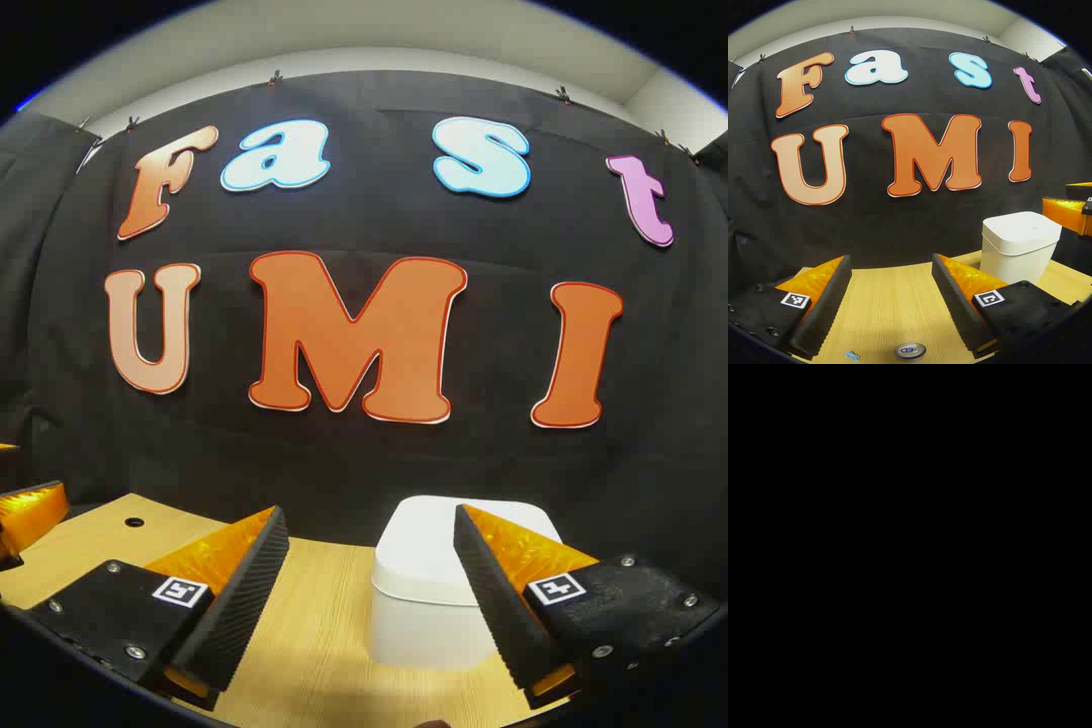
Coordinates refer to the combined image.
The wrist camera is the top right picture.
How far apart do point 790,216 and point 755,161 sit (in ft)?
1.00

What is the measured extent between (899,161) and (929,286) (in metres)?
0.49

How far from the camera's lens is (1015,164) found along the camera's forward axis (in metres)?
0.57

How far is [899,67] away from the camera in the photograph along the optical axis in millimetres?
477

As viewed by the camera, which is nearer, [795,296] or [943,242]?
[795,296]

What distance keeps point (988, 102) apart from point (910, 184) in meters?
0.47

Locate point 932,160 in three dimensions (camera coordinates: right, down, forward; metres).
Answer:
(0.072, -0.078, 0.527)

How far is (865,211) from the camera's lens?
0.54 m

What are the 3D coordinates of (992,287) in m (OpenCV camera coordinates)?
(0.057, 0.077, 0.079)

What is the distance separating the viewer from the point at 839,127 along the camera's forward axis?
48.2cm

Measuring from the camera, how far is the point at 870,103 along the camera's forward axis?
0.48 meters

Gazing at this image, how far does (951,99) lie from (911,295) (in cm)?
75.0

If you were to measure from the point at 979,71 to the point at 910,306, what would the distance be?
38.51 inches

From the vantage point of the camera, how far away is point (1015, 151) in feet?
1.84

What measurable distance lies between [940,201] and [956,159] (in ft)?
0.56

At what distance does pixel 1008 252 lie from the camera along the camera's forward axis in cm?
30.4

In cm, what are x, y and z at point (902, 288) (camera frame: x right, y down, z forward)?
(-1.3, 39.8, 44.6)

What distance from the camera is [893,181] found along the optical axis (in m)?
0.53

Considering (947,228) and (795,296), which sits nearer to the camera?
(795,296)

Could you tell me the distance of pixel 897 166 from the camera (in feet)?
1.70

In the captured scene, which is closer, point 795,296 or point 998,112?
point 795,296
